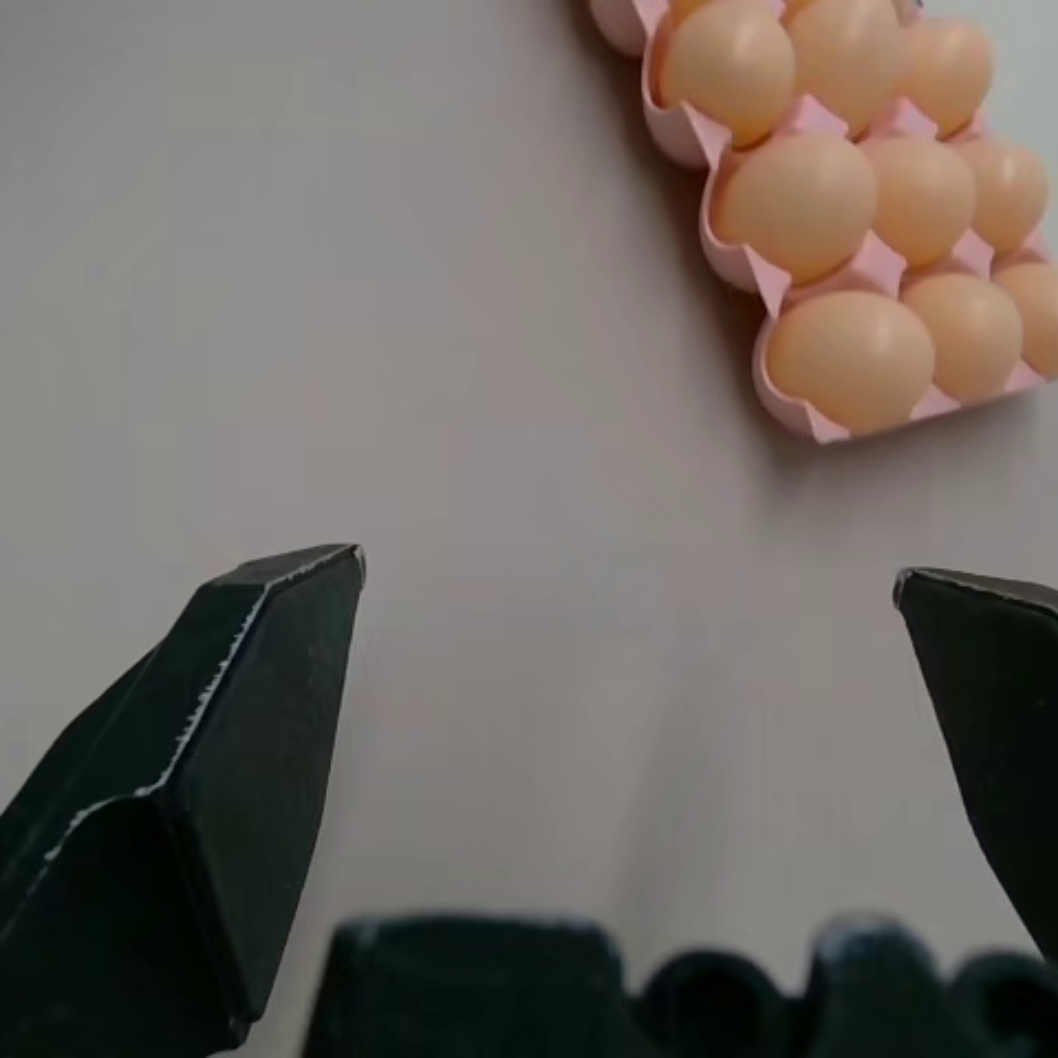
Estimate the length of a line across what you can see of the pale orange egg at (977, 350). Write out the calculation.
True size ≈ 3.7 cm
Endpoints: (947, 276), (995, 394)
Size in pixels = √((995 - 947)² + (394 - 276)²) = 127 px
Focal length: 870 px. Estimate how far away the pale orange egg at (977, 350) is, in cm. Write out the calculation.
Depth = focal length × true size / size in pixels = 870 × 3.7 / 127 = 25.3 cm
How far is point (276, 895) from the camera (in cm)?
7.1
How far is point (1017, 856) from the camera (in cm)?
7.9
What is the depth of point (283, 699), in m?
0.07
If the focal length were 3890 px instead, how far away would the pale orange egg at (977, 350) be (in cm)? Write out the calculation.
Depth = focal length × true size / size in pixels = 3890 × 3.7 / 127 = 113.3 cm
